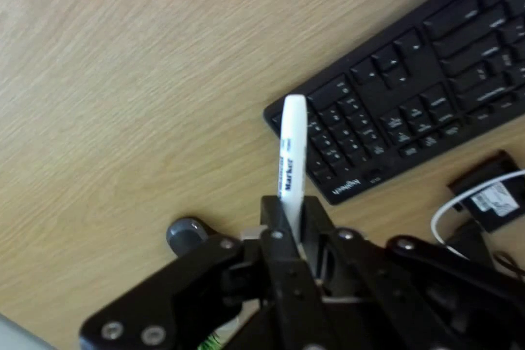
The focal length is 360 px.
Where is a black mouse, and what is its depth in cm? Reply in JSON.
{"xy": [188, 232], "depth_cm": 44.2}
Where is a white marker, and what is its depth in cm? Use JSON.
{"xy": [292, 164], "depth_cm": 16.0}
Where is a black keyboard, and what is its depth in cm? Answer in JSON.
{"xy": [436, 81], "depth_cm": 31.9}
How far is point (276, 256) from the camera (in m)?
0.11
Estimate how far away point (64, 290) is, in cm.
56.9
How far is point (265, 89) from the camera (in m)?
0.35
